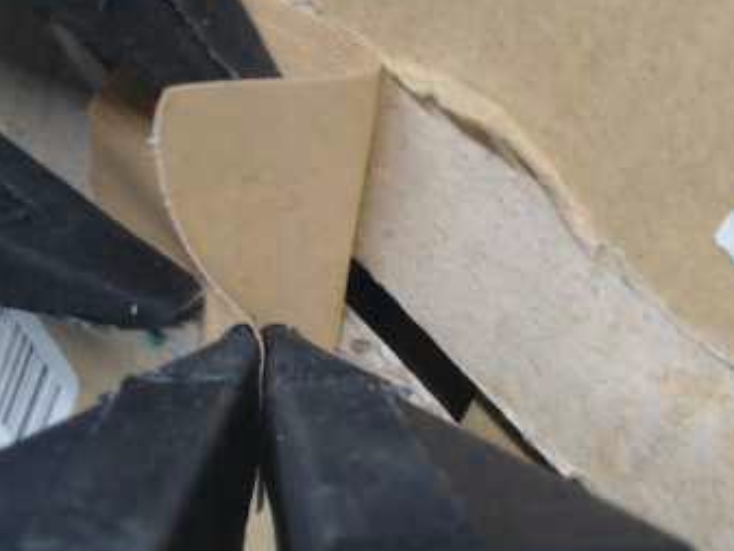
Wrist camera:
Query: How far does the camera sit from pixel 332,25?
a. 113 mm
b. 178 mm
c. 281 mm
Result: b. 178 mm
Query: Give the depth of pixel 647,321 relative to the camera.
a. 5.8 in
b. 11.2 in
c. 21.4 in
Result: a. 5.8 in
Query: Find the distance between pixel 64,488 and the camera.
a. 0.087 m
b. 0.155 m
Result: a. 0.087 m
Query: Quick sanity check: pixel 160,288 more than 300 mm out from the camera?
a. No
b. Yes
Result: a. No
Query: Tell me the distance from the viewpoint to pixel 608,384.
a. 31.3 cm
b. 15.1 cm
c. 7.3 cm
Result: b. 15.1 cm
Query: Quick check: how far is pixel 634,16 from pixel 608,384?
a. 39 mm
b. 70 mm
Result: a. 39 mm
